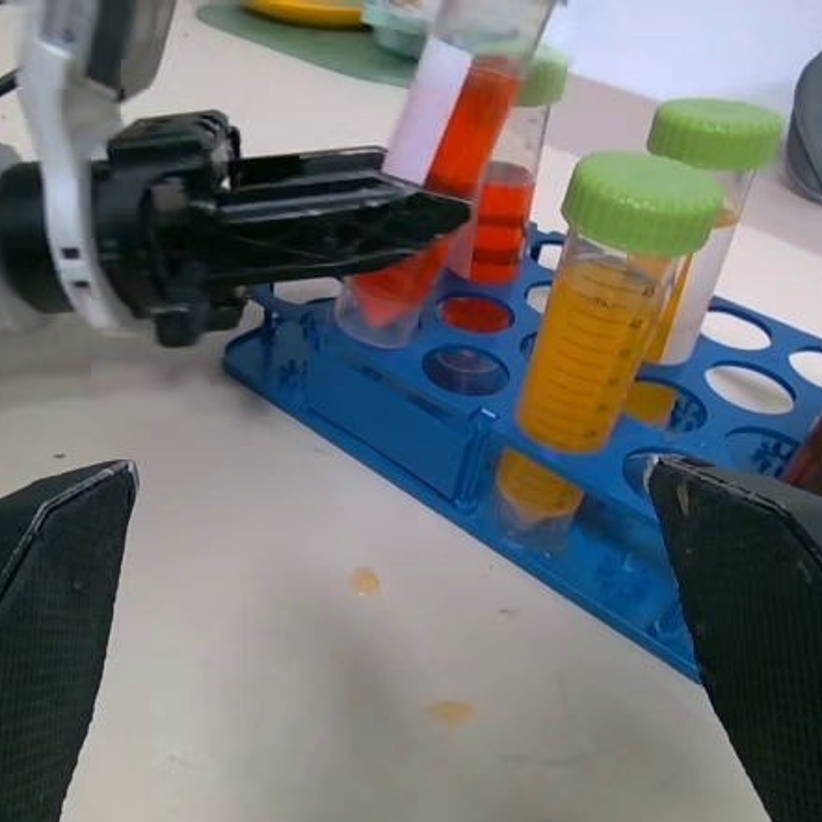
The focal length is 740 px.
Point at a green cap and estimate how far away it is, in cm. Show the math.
Location: (636, 203)
Endpoints: (571, 179), (712, 226)
Apparent span = √((712 − 571)² + (226 − 179)²) = 149 px
Physical span ≈ 3.3 cm
Distance = focal length × physical span / apparent span = 740 × 3.3 / 149 = 16.4 cm
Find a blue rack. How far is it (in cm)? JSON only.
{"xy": [385, 404], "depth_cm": 24.1}
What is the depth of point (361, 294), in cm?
23.1
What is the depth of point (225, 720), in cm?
18.4
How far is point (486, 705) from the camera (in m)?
0.191
